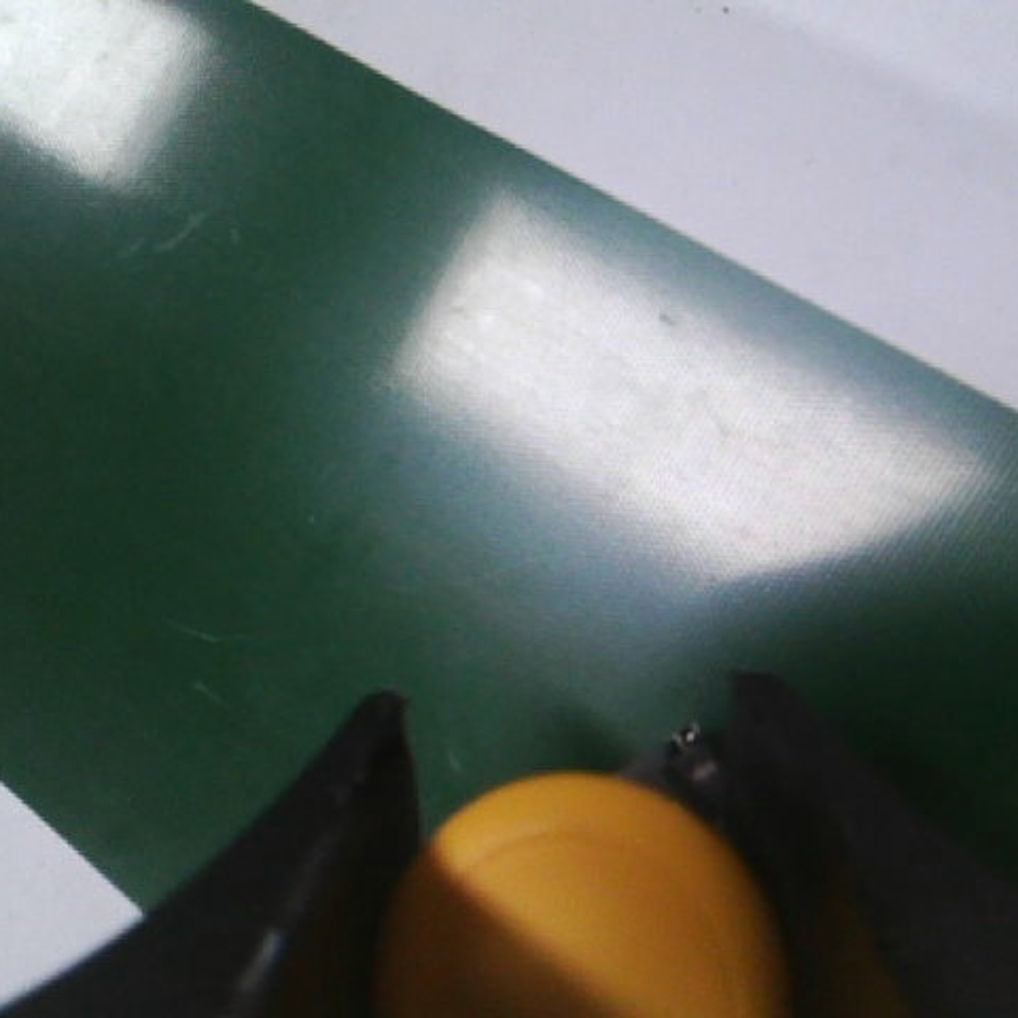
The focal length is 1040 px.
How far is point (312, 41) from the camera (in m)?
0.202
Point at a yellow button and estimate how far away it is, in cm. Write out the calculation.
Location: (575, 896)
Endpoints: (397, 896), (760, 896)
Apparent size = 760 - 397 = 363 px
True size ≈ 3.3 cm
Depth = focal length × true size / apparent size = 1040 × 3.3 / 363 = 9.5 cm
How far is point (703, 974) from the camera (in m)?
0.086
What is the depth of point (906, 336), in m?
0.236
